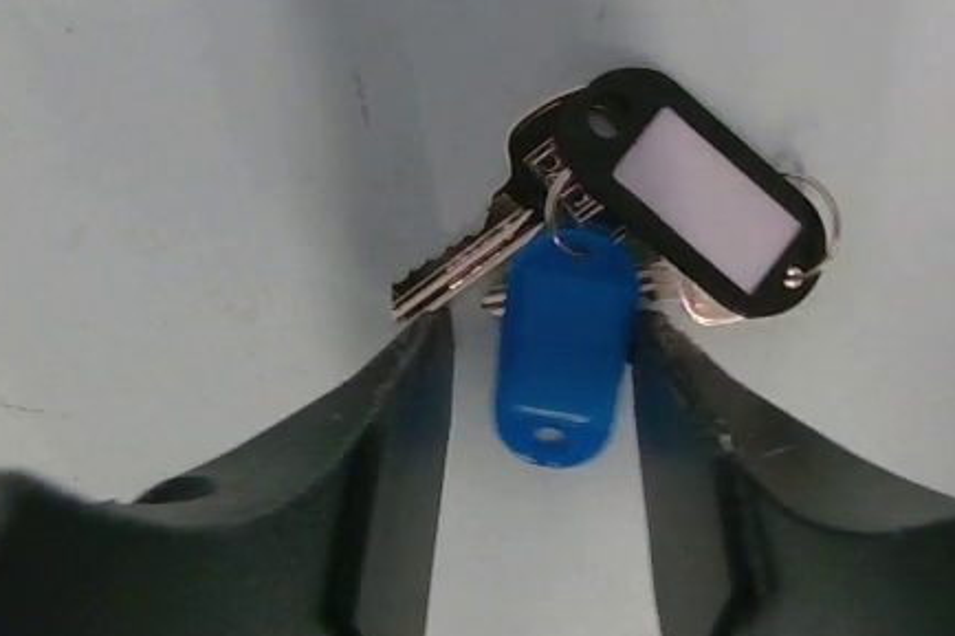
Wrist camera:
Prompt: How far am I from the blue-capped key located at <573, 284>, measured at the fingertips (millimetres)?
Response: 17 mm

